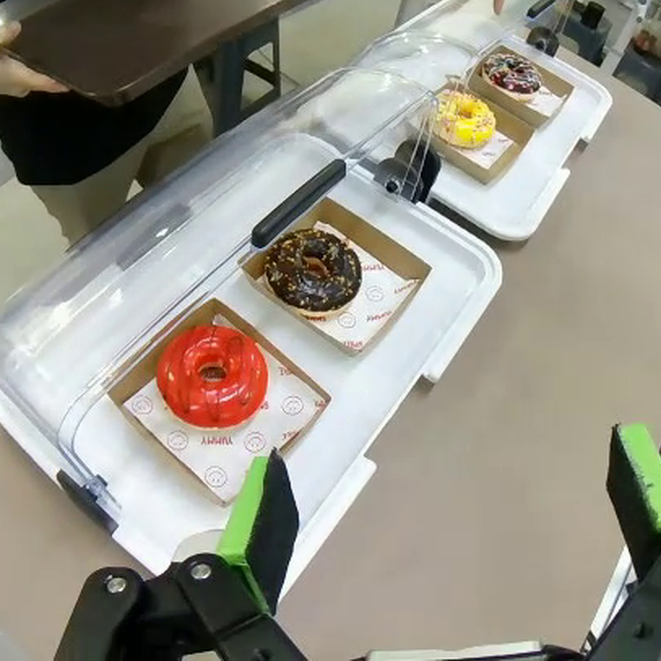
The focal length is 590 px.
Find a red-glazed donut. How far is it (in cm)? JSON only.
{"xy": [211, 372], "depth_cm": 49.8}
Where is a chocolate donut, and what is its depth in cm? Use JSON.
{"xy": [312, 270], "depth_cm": 59.0}
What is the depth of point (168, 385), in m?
0.462
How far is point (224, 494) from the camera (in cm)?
43.8
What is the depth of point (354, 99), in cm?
66.5
